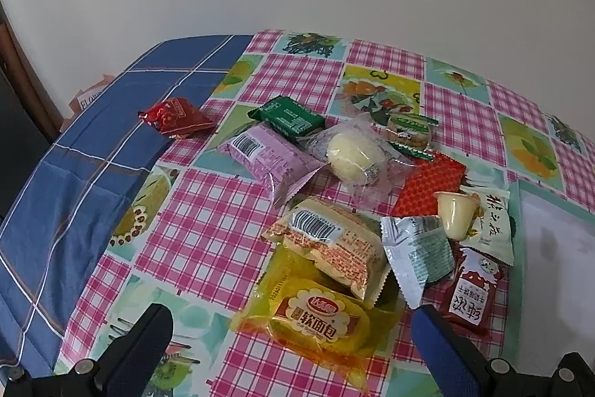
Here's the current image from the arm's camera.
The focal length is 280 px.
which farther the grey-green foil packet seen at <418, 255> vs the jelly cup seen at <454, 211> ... jelly cup
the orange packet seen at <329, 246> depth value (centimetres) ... 20
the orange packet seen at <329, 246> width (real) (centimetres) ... 5
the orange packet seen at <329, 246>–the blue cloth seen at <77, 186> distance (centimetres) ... 34
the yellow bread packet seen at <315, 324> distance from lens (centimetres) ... 17
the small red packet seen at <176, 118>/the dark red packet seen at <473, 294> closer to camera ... dark red packet
